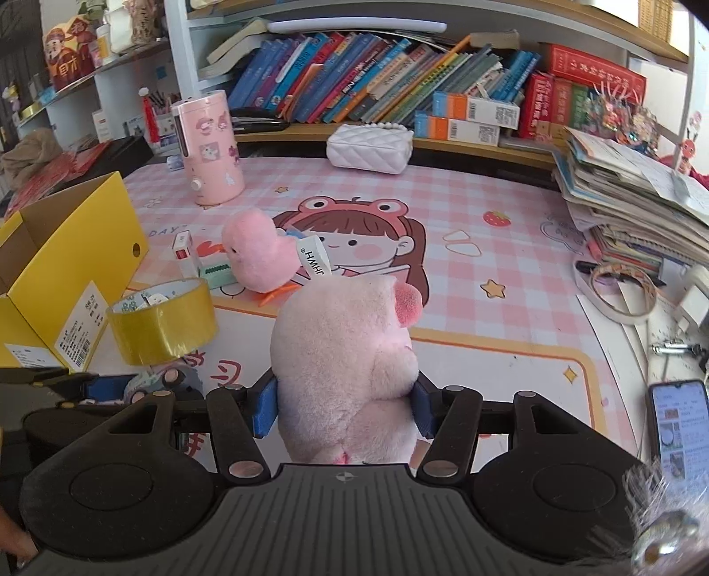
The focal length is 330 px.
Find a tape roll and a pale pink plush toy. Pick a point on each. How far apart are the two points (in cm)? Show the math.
Tape roll: pixel (161, 322), depth ≈ 18.8 cm
Pale pink plush toy: pixel (343, 359), depth ≈ 11.3 cm
Offset across the image ≈ 11.6 cm
Depth offset = 18.8 - 11.3 = 7.5 cm
Straight-line distance = √(offset across the image² + depth offset²) = √(11.6² + 7.5²) = 13.8 cm
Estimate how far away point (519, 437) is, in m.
0.06
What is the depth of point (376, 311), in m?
0.12
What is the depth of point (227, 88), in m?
0.58
